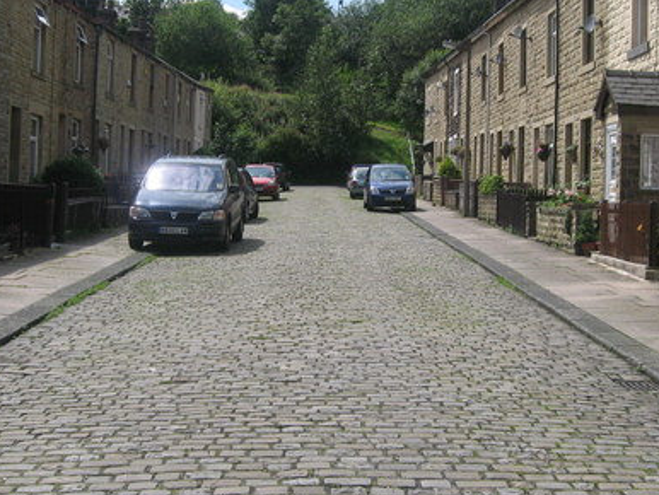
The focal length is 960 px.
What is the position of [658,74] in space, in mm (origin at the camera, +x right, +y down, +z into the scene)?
(5913, -3113, 16860)

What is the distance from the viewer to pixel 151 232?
18195 mm

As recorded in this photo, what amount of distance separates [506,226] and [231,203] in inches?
355

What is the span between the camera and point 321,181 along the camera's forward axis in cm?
6410

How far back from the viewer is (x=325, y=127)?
62.8 meters

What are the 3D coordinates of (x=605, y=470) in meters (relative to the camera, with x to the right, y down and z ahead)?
(1.54, 1.24, 5.38)

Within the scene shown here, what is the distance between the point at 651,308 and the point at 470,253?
7121 millimetres

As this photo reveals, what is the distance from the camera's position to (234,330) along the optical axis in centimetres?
991

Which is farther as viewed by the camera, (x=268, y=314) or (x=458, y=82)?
(x=458, y=82)

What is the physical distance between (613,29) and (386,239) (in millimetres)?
6888

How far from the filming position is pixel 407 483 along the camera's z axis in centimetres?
507

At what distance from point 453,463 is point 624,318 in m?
6.12

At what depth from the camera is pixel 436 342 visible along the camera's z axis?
933 centimetres

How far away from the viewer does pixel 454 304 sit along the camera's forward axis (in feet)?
39.4

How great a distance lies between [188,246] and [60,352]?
11.2 metres

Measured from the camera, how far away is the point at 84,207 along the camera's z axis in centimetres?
2113

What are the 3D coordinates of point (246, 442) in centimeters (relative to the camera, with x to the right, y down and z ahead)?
(-49, 117, 583)

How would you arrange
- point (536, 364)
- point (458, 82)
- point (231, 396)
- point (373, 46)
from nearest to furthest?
point (231, 396) → point (536, 364) → point (458, 82) → point (373, 46)

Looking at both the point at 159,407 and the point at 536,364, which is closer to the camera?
the point at 159,407

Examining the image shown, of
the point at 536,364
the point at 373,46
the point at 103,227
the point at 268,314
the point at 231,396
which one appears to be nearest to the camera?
the point at 231,396

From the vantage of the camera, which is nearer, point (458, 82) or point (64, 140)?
point (64, 140)

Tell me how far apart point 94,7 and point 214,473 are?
87.8 feet

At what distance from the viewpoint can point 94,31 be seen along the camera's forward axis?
29.0 meters
